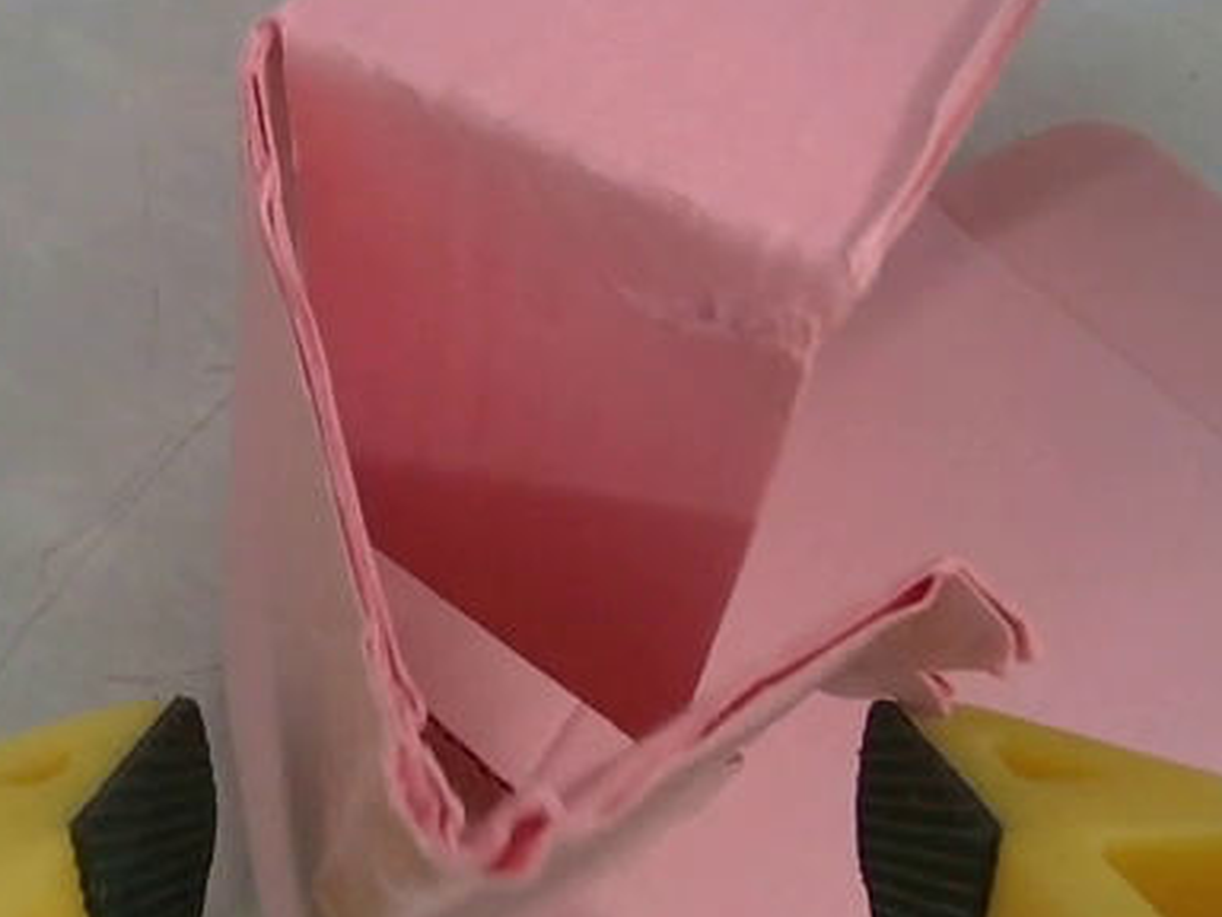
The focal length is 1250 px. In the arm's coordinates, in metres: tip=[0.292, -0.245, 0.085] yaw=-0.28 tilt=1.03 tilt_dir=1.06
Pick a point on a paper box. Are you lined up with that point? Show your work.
Paper box: pixel (606, 167)
Where the gripper would land if lowered vertically: (328, 869)
Error right in the picture: about -0.011 m (as if seen from straight overhead; perspective puts the point's pixel right of the landing spot)
Error up in the picture: about 0.024 m
Picture right, in the arm's axes = (cos(yaw), sin(yaw)) = (cos(-0.28), sin(-0.28)) = (0.961, -0.276)
Picture up, in the arm's axes = (-sin(yaw), cos(yaw)) = (0.276, 0.961)
Move = error right * picture right + error up * picture up = -0.011 * (0.961, -0.276) + 0.024 * (0.276, 0.961) = (-0.004, 0.026) m
Goal = tip + move = (0.292, -0.245) + (-0.004, 0.026) = (0.288, -0.219) m
Length of the move = sqrt((-0.004)^2 + 0.026^2) = 0.026 m
Lined up (within 0.02 m)? 0.026 >= 0.02, so no
